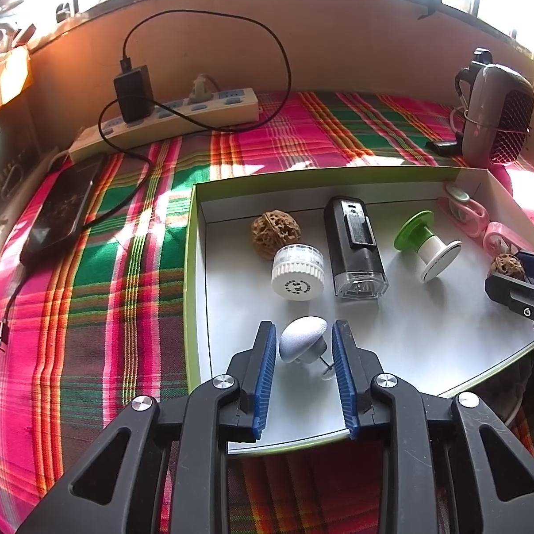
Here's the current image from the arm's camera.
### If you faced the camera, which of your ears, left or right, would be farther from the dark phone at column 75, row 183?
left

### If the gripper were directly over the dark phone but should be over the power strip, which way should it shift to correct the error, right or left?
right

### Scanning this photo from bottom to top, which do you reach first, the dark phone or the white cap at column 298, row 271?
the white cap

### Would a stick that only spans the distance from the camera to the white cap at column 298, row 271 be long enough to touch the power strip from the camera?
no

